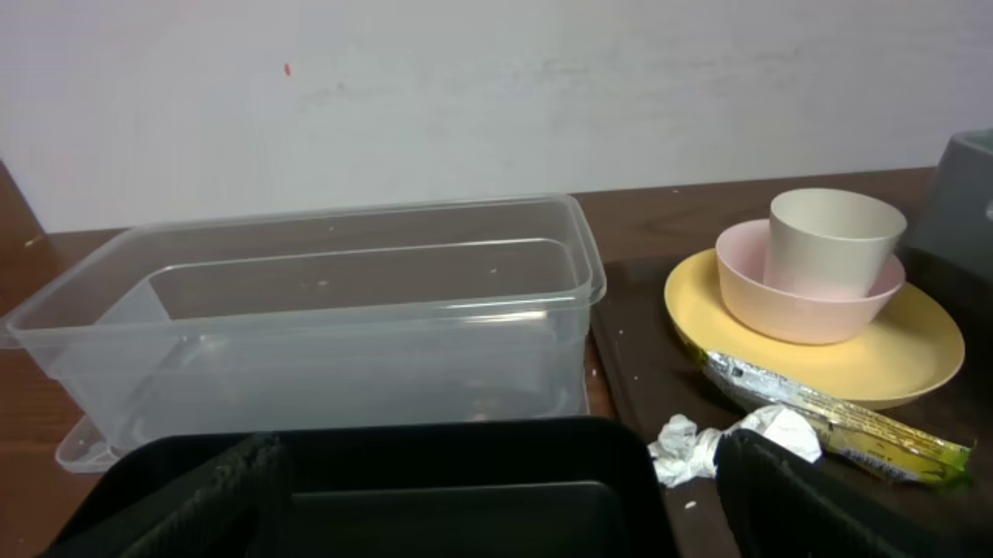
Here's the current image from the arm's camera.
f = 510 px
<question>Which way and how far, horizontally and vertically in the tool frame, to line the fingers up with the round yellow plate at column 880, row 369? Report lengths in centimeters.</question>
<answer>right: 24.4, down: 12.0</answer>
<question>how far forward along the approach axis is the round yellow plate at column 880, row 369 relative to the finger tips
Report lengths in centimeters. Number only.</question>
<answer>19.2</answer>
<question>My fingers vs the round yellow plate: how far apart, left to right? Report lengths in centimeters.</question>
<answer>right: 24.4</answer>
